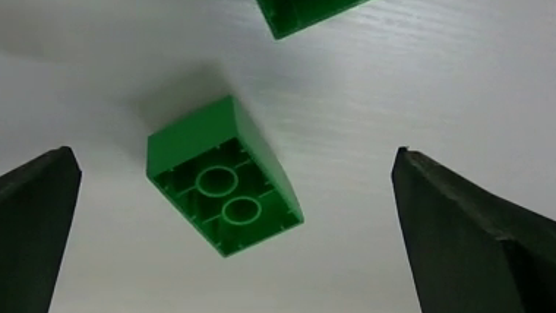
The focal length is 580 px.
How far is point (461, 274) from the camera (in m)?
0.101
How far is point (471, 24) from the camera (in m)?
0.181
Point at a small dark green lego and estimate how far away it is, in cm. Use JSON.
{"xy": [212, 163], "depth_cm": 17.6}
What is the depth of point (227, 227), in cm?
19.4
